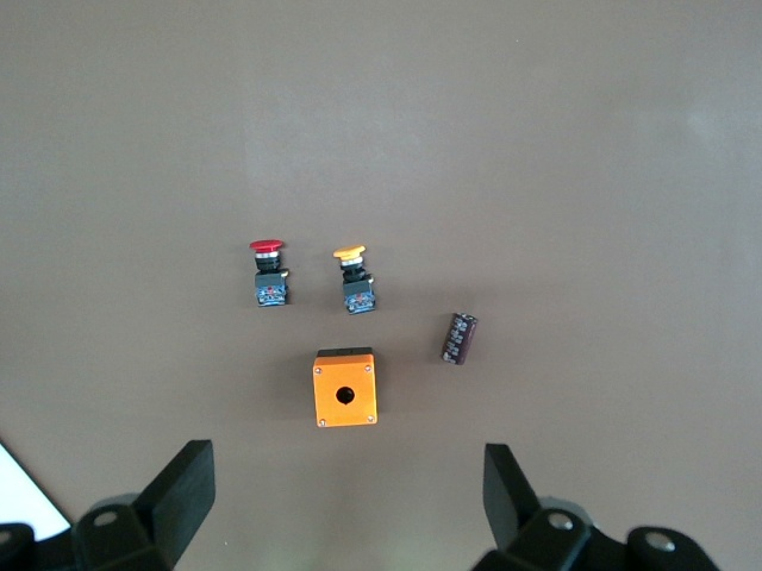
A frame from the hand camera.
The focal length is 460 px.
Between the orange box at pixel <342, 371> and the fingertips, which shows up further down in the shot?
the fingertips
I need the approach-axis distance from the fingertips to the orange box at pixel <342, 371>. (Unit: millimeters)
about 371 mm
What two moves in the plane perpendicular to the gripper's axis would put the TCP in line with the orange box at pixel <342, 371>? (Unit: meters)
left: 0.03 m, then down: 0.08 m
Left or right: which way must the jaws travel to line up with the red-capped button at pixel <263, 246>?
left
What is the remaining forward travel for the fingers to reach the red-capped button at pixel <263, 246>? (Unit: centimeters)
about 39 cm
